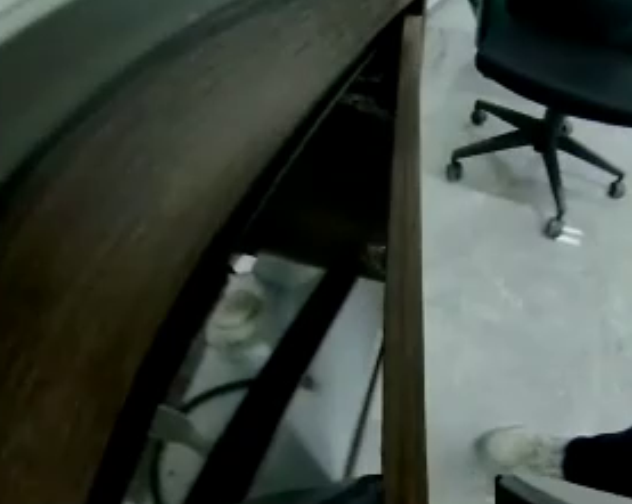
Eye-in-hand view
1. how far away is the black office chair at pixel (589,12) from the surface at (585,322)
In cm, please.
Approximately 91 cm.
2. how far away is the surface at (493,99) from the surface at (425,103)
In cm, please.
Approximately 28 cm.
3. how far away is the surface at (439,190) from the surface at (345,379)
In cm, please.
Approximately 69 cm.
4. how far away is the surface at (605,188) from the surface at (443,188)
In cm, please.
Approximately 56 cm.
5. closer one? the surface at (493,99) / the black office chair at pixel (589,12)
The black office chair at pixel (589,12) is closest.
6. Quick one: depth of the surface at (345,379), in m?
It's about 0.53 m away.
